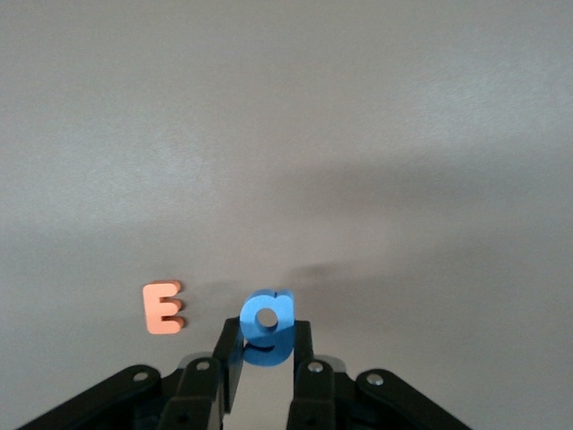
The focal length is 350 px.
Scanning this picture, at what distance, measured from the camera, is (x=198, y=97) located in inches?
7.90

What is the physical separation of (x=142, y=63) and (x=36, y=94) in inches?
2.55

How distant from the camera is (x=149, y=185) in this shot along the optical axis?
0.206m

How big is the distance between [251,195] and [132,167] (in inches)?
2.85

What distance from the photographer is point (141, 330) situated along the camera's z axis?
21.7 cm

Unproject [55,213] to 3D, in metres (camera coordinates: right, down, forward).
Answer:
(-0.141, -0.003, 0.208)

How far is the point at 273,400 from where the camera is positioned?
0.735 ft

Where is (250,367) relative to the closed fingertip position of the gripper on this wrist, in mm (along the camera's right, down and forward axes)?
(-15, 33, 57)

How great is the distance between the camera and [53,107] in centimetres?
20.0

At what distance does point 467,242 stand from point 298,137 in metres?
0.122

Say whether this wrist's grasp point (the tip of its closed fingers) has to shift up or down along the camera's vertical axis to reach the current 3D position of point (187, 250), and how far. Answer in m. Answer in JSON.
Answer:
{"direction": "up", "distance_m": 0.043}

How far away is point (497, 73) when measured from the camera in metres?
0.202

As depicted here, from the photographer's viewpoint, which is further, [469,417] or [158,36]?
[469,417]

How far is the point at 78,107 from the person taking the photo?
0.657ft

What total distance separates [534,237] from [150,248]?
23.7 centimetres

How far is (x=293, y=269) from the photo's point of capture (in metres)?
0.214

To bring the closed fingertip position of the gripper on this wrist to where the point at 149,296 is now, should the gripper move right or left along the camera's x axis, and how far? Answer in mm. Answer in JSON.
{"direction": "left", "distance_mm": 74}

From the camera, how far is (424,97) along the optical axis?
0.203 metres

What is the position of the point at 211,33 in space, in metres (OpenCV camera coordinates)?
(-0.044, -0.106, 0.197)

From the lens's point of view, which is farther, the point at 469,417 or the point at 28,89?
the point at 469,417

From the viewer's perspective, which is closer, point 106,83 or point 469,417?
point 106,83

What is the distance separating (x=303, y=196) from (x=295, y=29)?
0.315 feet

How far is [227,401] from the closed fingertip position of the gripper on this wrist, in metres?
0.038

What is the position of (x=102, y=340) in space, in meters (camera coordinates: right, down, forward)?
(-0.118, 0.077, 0.218)

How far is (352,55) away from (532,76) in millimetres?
107
